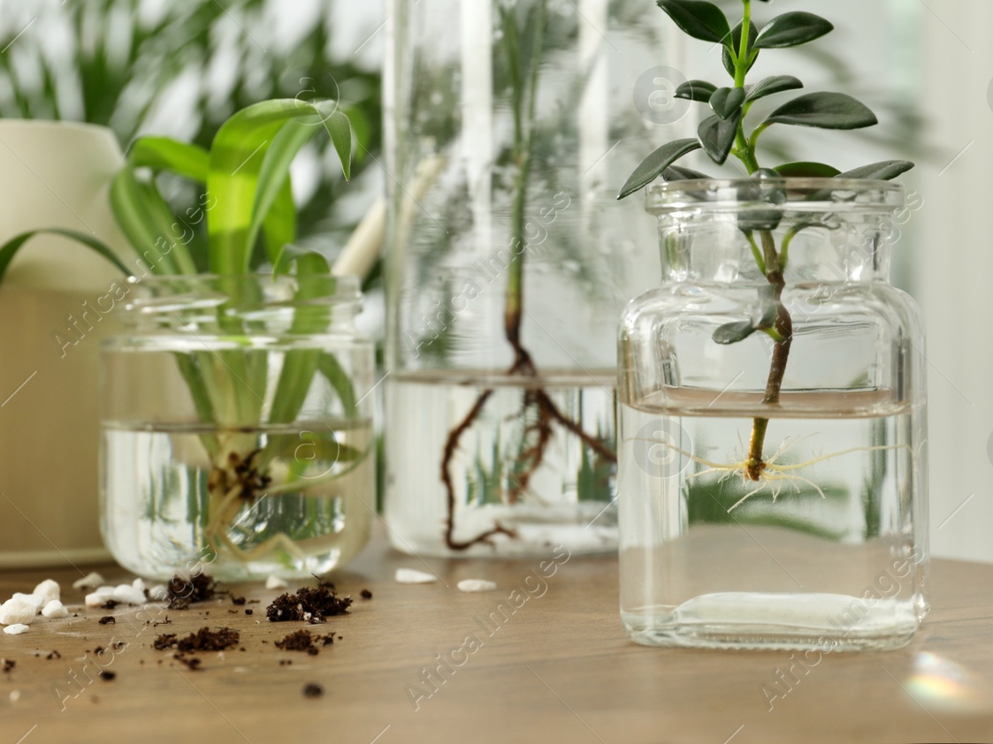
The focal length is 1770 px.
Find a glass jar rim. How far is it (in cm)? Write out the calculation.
Location: (775, 194)
Opposite edges: (645, 194), (903, 192)
Size in pixels = √((903 − 645)² + (194 − 192)²) = 258 px
True size ≈ 6.7 cm
Distance from the camera = focal length × true size ÷ size in pixels = 1770 × 6.7 ÷ 258 = 46.0 cm
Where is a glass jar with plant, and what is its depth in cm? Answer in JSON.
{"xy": [773, 374], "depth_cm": 46.4}
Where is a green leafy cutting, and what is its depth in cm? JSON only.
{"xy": [743, 140], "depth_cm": 46.2}
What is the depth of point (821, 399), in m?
0.464
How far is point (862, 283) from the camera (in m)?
0.475
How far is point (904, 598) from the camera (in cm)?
46.4
